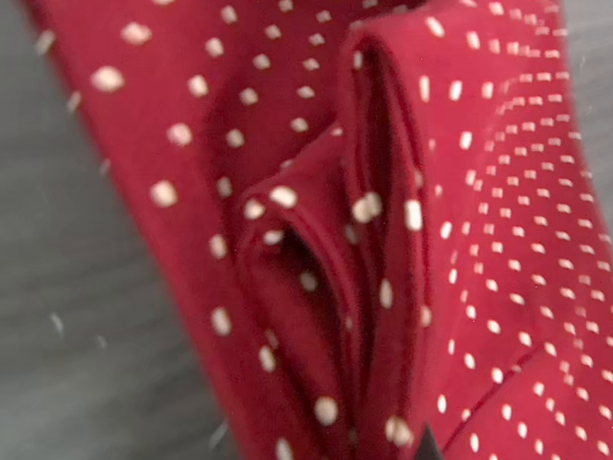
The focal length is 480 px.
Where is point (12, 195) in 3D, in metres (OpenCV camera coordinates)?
(-0.082, -0.011, 0.143)

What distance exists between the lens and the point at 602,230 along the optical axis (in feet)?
0.686

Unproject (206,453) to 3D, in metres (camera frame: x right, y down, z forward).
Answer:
(-0.015, 0.031, 0.082)

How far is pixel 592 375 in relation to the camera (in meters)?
0.194

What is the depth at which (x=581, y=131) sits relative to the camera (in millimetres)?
216

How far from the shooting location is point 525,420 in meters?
0.175

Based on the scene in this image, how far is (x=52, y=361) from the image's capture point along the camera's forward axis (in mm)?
147

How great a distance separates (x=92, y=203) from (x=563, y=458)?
183mm

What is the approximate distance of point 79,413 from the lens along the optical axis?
15.0cm

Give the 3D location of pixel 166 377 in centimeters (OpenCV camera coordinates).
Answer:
(-4.1, 4.0, 15.7)

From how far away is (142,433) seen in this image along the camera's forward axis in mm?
155

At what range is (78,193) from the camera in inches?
5.82

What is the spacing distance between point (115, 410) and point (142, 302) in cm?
2.8

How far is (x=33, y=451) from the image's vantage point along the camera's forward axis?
0.479 feet
